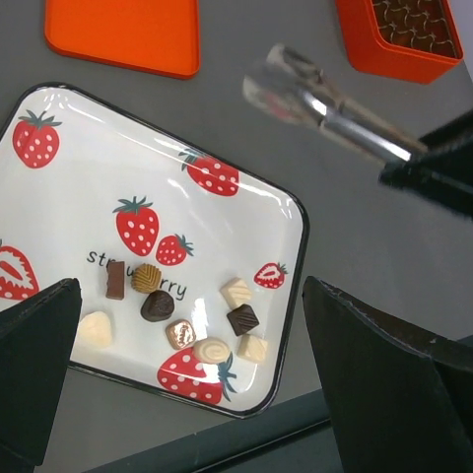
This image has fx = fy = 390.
Query: If I add a logo on one half, which half keeps it off the orange lid, left or right?
Result: right
Query: If you stood in front of the camera facing into its lens, which hand would be on the side of the orange lid: left or right?
Result: right
Query: If this picture were projected onto a screen, which side would the white strawberry tray at column 76, row 197 be on for the audience in front: right or left?
Result: left
